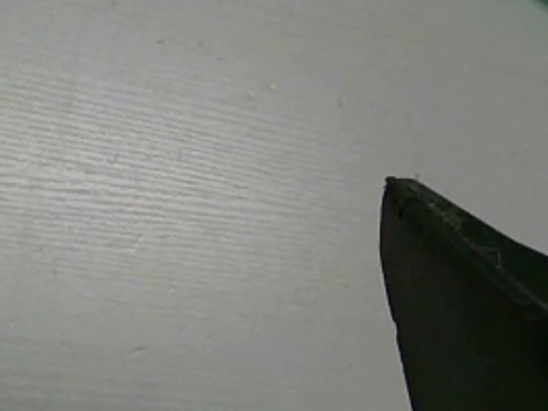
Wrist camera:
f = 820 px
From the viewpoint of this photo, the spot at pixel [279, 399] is 14.2 inches away.
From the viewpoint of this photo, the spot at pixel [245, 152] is 14.7 inches away.
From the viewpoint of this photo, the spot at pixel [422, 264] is 5.0 inches away.
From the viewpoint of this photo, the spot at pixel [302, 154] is 15.0 inches away.
